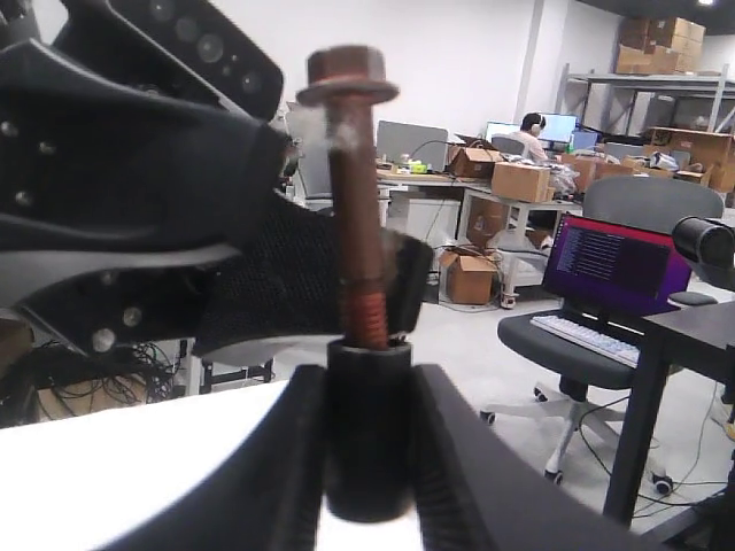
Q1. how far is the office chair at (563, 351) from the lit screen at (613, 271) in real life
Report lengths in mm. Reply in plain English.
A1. The real-world distance between the lit screen at (613, 271) and the office chair at (563, 351) is approximately 353 mm.

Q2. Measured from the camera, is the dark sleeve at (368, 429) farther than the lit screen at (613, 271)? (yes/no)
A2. no

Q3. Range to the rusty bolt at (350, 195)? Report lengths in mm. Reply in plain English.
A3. The rusty bolt at (350, 195) is at a depth of 106 mm.

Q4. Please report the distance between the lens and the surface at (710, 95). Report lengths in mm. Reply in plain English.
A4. The range from the camera to the surface at (710, 95) is 4922 mm.

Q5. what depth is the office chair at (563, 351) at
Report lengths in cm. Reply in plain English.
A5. Looking through the camera, the office chair at (563, 351) is about 172.7 cm away.

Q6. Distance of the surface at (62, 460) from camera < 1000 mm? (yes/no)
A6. yes

